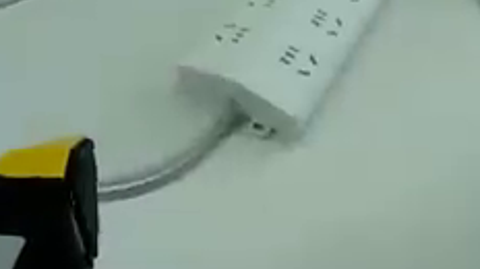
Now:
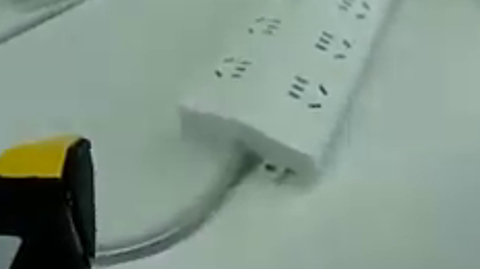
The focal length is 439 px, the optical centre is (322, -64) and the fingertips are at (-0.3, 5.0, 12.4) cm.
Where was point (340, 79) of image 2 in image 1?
[330, 52]
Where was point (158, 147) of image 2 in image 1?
[154, 100]
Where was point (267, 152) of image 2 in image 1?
[256, 111]
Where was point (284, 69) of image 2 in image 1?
[279, 39]
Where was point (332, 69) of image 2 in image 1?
[323, 42]
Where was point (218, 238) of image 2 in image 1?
[204, 184]
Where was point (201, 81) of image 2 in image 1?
[201, 44]
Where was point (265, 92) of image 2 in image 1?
[260, 57]
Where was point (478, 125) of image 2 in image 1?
[458, 108]
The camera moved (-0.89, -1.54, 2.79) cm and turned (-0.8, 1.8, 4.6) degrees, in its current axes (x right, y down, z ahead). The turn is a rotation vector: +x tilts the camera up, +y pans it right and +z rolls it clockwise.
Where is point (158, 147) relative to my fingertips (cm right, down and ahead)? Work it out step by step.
Match in image 1: (154, 100)
Lens distortion: too large to triangulate
Depth by eye ≈ 23.6 cm
Right of the camera ≈ -10.2 cm
Down from the camera ≈ 13.1 cm
From the fingertips = (right, down, depth) - fingertips = (-10.2, 13.1, 23.6) - (-0.3, 5.0, 12.4) = (-9.9, 8.1, 11.2) cm
Would the fingertips close on that exact spot? no
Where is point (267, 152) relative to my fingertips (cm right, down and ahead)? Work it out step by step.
Match in image 1: (256, 111)
Lens distortion: too large to triangulate
Depth by eye ≈ 22.5 cm
Right of the camera ≈ -3.1 cm
Down from the camera ≈ 12.1 cm
From the fingertips = (right, down, depth) - fingertips = (-3.1, 12.1, 22.5) - (-0.3, 5.0, 12.4) = (-2.8, 7.1, 10.1) cm
Would the fingertips close on that exact spot? no
